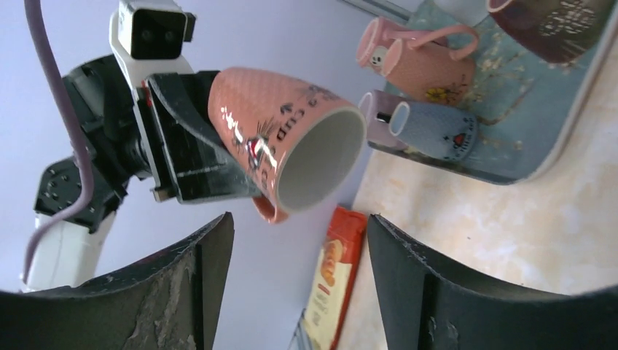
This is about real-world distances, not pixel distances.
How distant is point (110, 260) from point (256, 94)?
70.2cm

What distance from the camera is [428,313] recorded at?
0.253 feet

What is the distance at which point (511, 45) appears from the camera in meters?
0.36

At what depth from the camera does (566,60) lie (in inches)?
11.36

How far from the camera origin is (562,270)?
243 millimetres

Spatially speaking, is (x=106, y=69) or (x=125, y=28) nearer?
(x=125, y=28)

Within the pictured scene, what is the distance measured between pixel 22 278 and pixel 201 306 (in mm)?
347

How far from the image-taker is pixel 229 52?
2.140 ft

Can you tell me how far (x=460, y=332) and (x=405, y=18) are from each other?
0.75 meters

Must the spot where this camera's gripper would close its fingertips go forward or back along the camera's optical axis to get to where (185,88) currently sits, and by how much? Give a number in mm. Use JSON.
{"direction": "forward", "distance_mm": 91}

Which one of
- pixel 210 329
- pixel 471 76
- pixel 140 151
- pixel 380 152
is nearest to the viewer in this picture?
pixel 210 329

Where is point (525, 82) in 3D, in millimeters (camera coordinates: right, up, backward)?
(227, 99, -328)

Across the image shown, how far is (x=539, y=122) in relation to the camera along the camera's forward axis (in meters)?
0.30

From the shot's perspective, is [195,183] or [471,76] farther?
[471,76]

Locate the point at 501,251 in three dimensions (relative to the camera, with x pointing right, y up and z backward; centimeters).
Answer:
(18.6, -7.2, -30.2)

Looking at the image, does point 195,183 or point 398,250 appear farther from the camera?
point 195,183

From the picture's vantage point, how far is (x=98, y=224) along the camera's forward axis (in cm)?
31.4

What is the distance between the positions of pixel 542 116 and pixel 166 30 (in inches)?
13.44

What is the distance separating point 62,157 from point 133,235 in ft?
0.69

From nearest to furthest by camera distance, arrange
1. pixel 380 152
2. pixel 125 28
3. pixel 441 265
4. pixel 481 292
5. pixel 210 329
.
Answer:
pixel 481 292
pixel 441 265
pixel 210 329
pixel 125 28
pixel 380 152

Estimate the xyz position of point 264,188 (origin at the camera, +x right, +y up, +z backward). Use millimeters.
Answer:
(-23, -6, -161)

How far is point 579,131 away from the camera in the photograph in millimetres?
263

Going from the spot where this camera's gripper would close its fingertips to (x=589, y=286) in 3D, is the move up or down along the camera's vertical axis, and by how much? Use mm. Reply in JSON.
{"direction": "down", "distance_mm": 58}

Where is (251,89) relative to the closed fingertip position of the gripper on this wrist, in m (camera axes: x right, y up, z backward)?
(-0.028, 0.069, -0.025)

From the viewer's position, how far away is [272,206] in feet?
0.69

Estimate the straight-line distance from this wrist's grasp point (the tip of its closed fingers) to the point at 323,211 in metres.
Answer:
0.61

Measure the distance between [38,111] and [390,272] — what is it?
2.458 feet
